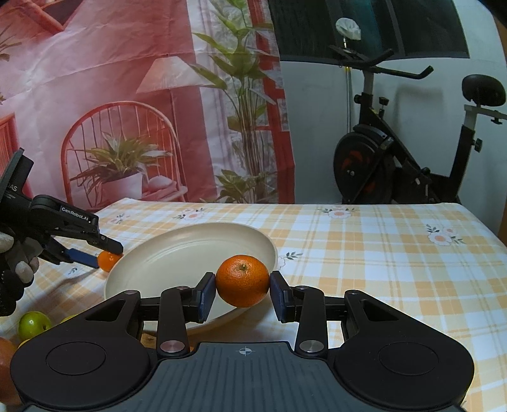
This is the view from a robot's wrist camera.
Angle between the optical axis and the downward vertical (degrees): 69
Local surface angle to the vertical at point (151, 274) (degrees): 86
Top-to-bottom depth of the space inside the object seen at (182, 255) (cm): 2
